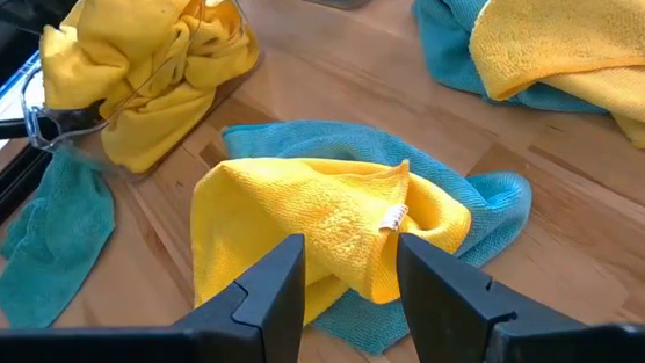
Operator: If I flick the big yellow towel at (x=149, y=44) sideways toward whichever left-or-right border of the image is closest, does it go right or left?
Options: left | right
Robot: left
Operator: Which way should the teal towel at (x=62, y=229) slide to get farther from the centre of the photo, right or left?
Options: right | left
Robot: left
